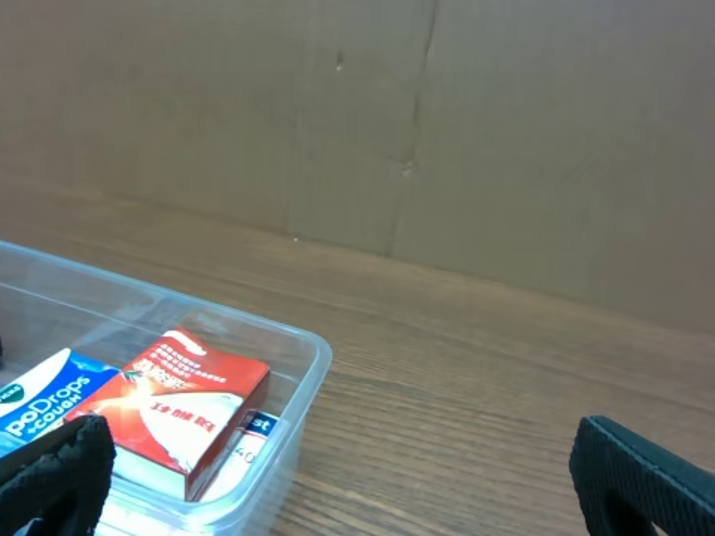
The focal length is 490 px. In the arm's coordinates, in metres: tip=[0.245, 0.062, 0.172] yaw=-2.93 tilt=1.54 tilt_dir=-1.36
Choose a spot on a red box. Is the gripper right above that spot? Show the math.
Red box: at (176, 402)
Going straight down, the gripper lands: below the image
Gap right in the image ≈ -0.070 m
Gap up in the image ≈ 0.125 m
Image right, in the arm's axes = (cos(yaw), sin(yaw)) = (cos(-2.93), sin(-2.93)) = (-0.978, -0.210)
Image up, in the arm's axes = (-sin(yaw), cos(yaw)) = (0.210, -0.978)
Move = gap right * image right + gap up * image up = -0.070 * (-0.978, -0.210) + 0.125 * (0.210, -0.978) = (0.095, -0.108) m
New position = tip + move = (0.245, 0.062) + (0.095, -0.108) = (0.340, -0.046) m
Length of the move = sqrt(0.095^2 + (-0.108)^2) = 0.144 m
Lined up (within 0.02 m)? 0.144 >= 0.02, so no
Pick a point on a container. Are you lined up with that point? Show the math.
Container: at (69, 305)
Going straight down, the gripper lands: below the image
Gap right in the image ≈ -0.175 m
Gap up in the image ≈ 0.219 m
Image right, in the arm's axes = (cos(yaw), sin(yaw)) = (cos(-2.93), sin(-2.93)) = (-0.978, -0.210)
Image up, in the arm's axes = (-sin(yaw), cos(yaw)) = (0.210, -0.978)
Move = gap right * image right + gap up * image up = -0.175 * (-0.978, -0.210) + 0.219 * (0.210, -0.978) = (0.217, -0.177) m
New position = tip + move = (0.245, 0.062) + (0.217, -0.177) = (0.462, -0.115) m
Length of the move = sqrt(0.217^2 + (-0.177)^2) = 0.280 m
Lined up (within 0.02 m)? 0.280 >= 0.02, so no
